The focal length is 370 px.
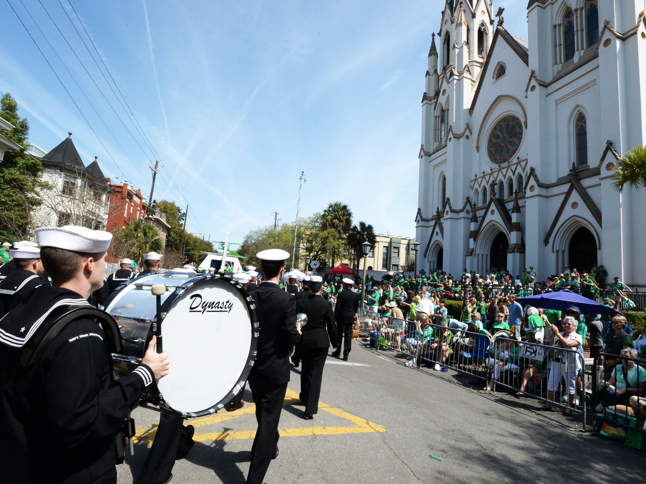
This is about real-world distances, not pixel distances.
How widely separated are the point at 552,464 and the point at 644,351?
4058 mm

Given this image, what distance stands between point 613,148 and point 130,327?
22.4 metres

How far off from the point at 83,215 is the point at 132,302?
20622 mm

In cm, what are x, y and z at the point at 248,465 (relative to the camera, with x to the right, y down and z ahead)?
(-75, 228, 379)

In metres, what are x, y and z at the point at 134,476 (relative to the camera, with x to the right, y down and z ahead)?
(-1.71, 2.14, 3.40)

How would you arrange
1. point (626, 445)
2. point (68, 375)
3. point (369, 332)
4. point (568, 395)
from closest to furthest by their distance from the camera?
point (68, 375)
point (626, 445)
point (568, 395)
point (369, 332)

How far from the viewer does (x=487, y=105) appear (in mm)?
29389

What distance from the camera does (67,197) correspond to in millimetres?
20360

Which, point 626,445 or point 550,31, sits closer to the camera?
point 626,445

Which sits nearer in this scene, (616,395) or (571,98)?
(616,395)

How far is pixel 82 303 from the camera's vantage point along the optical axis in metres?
1.65

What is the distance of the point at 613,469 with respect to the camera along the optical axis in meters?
4.18

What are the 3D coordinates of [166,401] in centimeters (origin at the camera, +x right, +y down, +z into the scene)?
(-101, 103, 241)

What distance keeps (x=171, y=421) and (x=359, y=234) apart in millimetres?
38782

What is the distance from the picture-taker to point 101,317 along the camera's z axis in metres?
1.65

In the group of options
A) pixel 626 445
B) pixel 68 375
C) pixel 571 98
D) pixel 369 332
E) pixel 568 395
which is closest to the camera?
pixel 68 375

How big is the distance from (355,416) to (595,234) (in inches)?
787

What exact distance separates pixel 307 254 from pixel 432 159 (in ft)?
66.7

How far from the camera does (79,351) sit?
1533 millimetres

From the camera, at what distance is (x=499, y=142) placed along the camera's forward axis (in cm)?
2821

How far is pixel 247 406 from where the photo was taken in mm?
5548

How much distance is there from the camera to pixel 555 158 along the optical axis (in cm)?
2293

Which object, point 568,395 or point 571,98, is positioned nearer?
point 568,395
